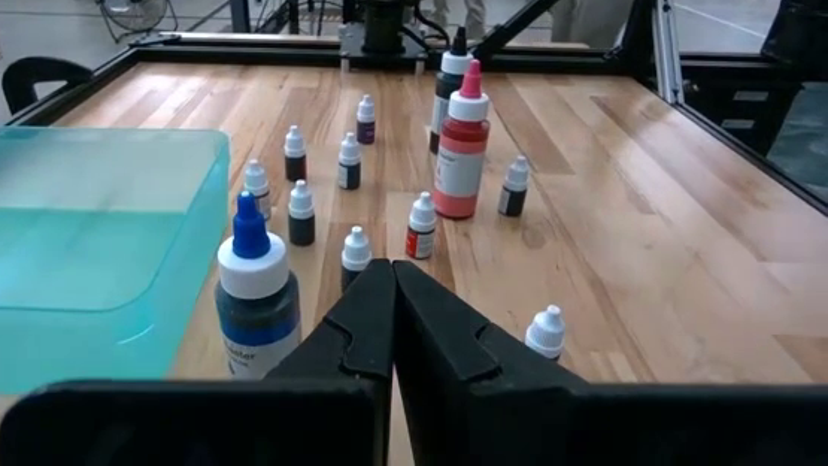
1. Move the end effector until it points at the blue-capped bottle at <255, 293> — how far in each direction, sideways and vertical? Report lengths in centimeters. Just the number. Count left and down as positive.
[+4.8, +4.0]
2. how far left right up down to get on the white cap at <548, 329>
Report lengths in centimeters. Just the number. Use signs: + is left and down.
[-8.4, +8.2]
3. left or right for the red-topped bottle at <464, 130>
right
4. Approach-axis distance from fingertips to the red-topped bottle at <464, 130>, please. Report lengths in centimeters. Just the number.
24.5
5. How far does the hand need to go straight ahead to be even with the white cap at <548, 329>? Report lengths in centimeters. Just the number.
10.3
